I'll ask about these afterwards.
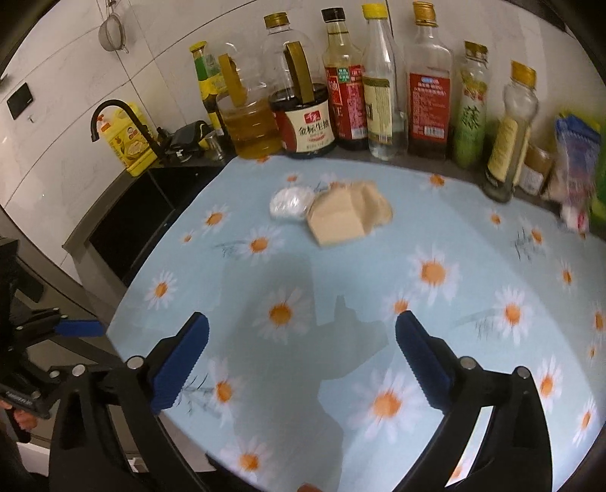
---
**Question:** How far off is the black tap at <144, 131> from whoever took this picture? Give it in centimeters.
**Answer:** About 50.0cm.

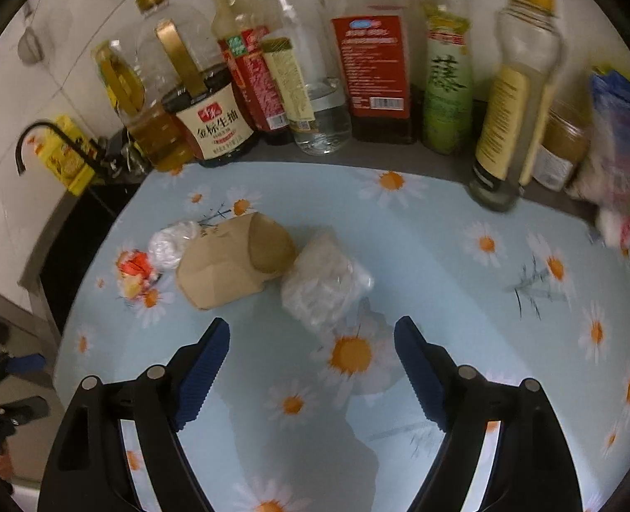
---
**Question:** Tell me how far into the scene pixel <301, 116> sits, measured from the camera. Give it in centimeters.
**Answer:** About 21.5cm.

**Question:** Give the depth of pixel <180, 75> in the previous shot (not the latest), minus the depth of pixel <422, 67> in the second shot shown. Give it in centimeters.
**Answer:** 24.7cm.

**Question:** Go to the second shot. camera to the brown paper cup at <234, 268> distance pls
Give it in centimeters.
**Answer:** About 18.1cm.

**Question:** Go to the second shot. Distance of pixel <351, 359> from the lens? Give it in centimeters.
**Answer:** About 15.6cm.

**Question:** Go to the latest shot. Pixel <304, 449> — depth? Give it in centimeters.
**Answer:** About 13.0cm.

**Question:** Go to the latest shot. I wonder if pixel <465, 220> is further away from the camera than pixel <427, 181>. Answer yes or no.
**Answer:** No.

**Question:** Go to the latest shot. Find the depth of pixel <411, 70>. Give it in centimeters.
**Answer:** About 17.5cm.

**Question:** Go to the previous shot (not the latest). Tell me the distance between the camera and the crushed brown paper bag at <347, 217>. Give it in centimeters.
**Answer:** About 24.2cm.

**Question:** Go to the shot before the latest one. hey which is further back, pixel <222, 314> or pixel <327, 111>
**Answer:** Pixel <327, 111>.

